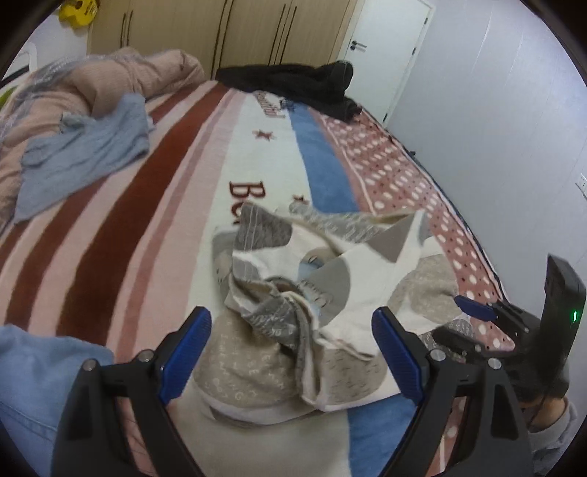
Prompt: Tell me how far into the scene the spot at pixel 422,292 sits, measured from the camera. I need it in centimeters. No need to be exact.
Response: I'd say 20 cm.

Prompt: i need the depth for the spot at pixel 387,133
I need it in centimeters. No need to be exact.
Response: Close to 69 cm.

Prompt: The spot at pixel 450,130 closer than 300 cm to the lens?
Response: yep

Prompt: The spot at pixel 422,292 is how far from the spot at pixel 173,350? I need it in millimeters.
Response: Approximately 220 mm.

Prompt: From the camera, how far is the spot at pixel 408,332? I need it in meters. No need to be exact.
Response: Estimated at 0.08 m.

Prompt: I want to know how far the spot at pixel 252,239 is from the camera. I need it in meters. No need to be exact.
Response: The spot at pixel 252,239 sits about 0.20 m away.

